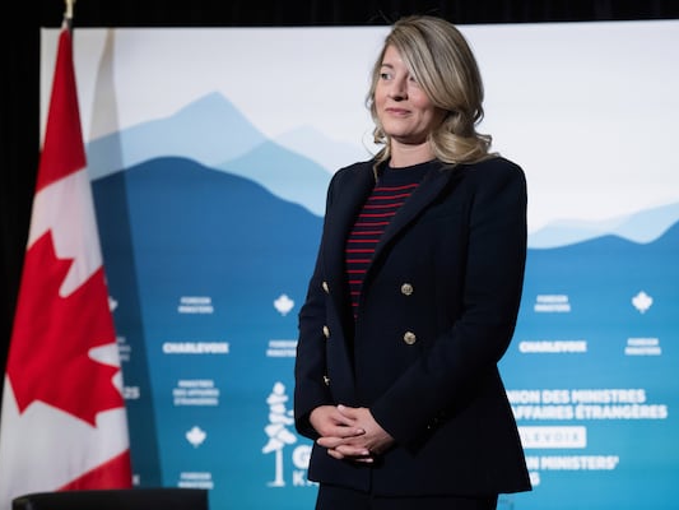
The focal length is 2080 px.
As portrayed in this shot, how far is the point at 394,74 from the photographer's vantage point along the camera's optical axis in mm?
3833

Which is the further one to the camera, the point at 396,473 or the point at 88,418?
the point at 88,418

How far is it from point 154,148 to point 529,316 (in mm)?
1601

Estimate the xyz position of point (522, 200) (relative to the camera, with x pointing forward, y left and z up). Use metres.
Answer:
(3.74, -0.33, 0.10)

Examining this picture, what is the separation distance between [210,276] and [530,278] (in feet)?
4.06

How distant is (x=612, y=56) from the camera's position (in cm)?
796

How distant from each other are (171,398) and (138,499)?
295 centimetres

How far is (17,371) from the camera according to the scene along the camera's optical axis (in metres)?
7.44

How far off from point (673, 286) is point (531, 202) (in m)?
0.63

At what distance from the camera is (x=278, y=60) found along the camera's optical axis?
8.10 meters

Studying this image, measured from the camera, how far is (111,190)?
817 centimetres

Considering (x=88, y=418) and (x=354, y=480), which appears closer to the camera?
(x=354, y=480)

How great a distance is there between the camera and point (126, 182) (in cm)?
814

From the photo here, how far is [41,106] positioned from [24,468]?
4.99 ft

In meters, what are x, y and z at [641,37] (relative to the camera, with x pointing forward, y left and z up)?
(7.93, -1.15, 0.83)

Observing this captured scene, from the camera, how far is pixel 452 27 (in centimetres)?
379

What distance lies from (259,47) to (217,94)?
9.7 inches

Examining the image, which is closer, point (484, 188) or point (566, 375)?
point (484, 188)

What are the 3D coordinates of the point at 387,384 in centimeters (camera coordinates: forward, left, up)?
(365, -8, -23)

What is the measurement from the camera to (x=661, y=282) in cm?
791

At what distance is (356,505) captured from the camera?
3606 millimetres
